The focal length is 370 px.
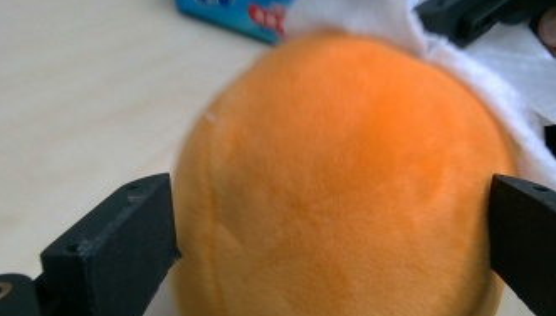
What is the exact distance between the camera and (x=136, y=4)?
31.4cm

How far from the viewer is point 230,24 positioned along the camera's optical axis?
312 mm

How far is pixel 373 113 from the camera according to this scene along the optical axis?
0.098 metres

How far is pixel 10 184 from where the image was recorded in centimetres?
16.8

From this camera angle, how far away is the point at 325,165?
8.2 cm

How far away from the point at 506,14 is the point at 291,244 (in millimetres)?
118

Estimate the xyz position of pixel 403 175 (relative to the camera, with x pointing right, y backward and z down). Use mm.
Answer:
(30, -84, 4)

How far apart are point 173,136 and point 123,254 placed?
152 mm

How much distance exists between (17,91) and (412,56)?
0.210m

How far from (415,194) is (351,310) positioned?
30 mm

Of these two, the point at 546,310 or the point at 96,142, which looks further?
the point at 96,142

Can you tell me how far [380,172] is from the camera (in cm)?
8.2

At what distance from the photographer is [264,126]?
0.323 ft

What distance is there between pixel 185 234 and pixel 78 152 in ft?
0.417

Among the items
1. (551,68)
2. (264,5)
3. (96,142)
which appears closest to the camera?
(551,68)

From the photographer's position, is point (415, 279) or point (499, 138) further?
point (499, 138)

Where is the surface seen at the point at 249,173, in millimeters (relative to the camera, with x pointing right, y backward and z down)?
(-6, -85, 4)

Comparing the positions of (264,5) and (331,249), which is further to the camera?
(264,5)

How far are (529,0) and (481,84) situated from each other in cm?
4.1

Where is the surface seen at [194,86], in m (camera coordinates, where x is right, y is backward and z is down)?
(-0.056, -0.251, -0.048)

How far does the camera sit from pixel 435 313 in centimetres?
7.8

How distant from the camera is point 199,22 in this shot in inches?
12.52

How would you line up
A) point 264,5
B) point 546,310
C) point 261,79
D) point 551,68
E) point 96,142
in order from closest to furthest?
point 546,310
point 261,79
point 551,68
point 96,142
point 264,5
